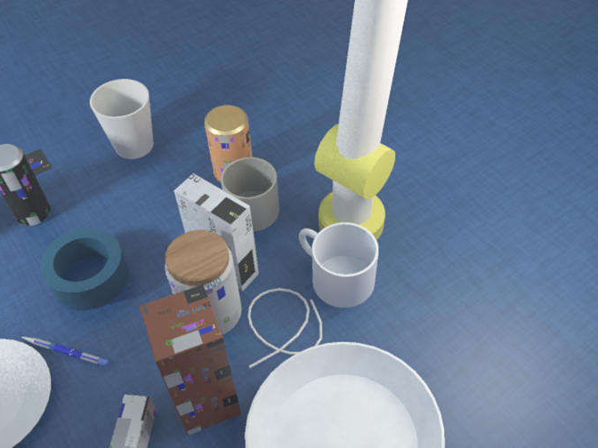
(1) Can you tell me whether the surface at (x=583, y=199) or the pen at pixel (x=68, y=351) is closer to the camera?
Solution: the pen at pixel (x=68, y=351)
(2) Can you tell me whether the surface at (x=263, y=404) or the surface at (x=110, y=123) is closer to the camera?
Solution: the surface at (x=263, y=404)
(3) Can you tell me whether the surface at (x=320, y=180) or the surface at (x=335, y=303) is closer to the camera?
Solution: the surface at (x=335, y=303)
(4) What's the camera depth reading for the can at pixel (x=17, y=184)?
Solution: 0.990 metres
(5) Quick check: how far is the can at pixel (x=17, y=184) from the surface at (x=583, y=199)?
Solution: 0.876 metres
